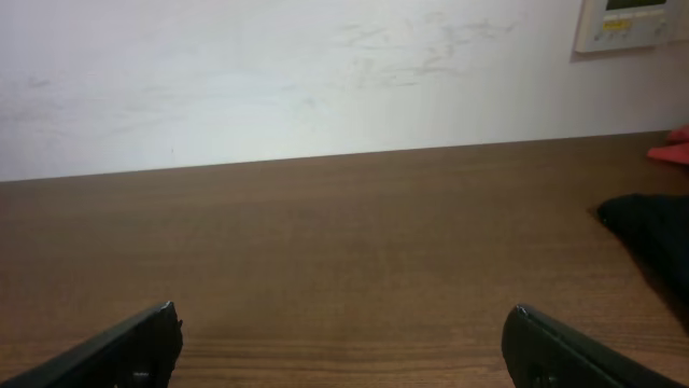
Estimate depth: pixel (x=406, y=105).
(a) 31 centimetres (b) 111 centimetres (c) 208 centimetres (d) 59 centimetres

d

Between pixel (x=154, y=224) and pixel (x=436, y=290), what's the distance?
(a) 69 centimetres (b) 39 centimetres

b

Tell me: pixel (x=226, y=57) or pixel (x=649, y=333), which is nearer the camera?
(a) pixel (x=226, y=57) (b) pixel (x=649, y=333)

b

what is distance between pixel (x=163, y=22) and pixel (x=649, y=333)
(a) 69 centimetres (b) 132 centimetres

a

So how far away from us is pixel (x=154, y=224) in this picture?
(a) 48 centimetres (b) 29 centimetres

a

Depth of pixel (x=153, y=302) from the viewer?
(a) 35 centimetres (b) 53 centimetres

a

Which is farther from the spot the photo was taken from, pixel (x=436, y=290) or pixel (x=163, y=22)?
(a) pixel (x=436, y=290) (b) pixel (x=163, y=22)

b

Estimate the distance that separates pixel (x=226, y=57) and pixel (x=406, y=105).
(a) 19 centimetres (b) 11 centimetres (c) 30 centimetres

c

